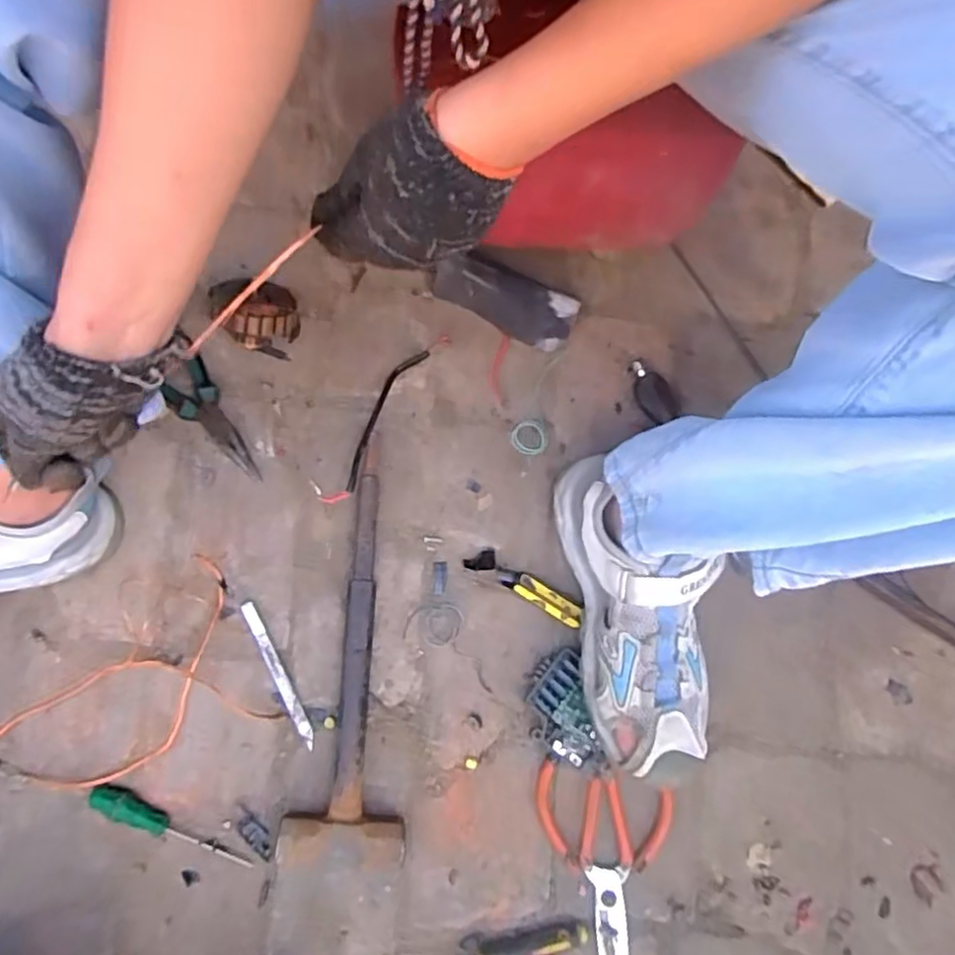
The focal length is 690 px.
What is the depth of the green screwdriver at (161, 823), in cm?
57.1
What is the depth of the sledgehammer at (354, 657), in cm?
59.1
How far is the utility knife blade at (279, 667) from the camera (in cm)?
60.0
